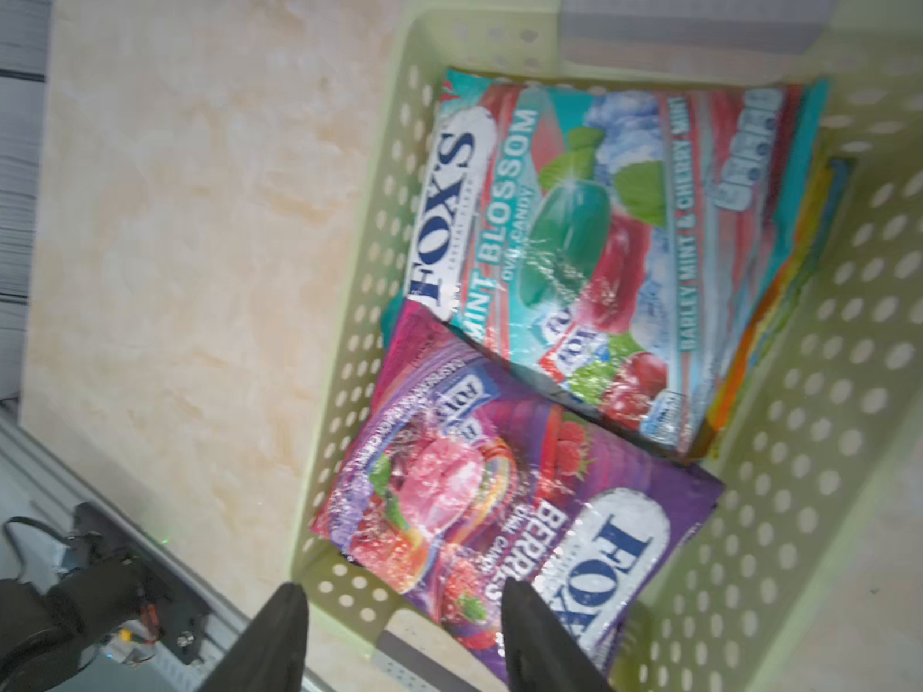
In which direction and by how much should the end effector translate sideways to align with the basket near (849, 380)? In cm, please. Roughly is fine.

17 cm right, more or less.

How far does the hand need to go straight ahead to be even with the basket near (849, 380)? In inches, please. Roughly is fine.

3 in forward.

